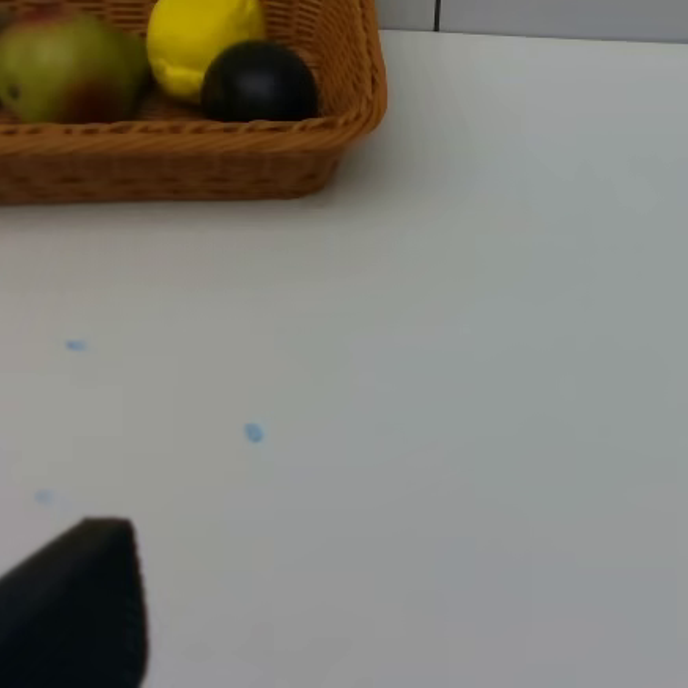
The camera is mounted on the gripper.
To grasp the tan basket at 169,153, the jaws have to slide left.
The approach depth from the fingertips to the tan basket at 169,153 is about 15 in.
